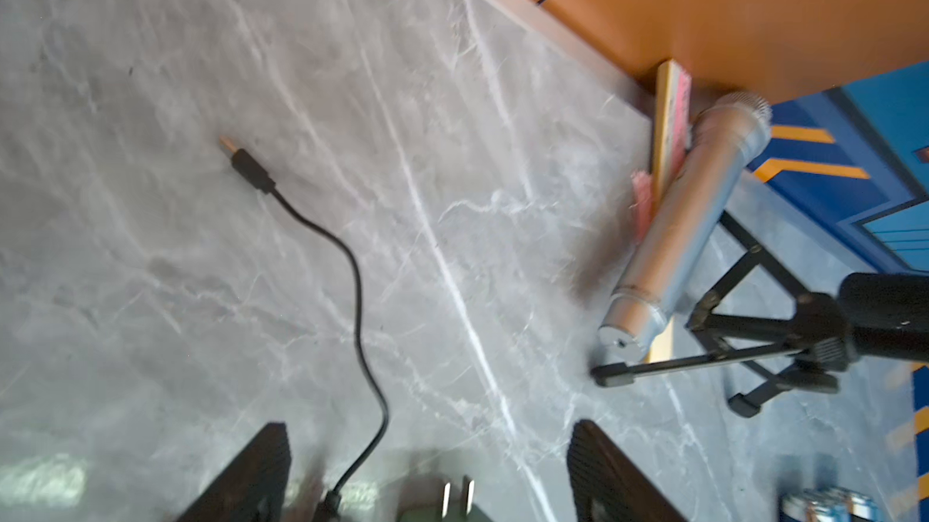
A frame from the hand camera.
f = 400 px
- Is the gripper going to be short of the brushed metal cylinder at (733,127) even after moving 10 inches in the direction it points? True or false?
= False
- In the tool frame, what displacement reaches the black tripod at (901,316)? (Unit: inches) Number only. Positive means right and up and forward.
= [13, -4, 6]
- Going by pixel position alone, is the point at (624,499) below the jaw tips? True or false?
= True
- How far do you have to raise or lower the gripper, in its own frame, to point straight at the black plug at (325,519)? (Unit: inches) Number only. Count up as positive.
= -3
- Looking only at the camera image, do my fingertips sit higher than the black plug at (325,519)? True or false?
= True
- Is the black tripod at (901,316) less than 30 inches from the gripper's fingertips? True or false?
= True
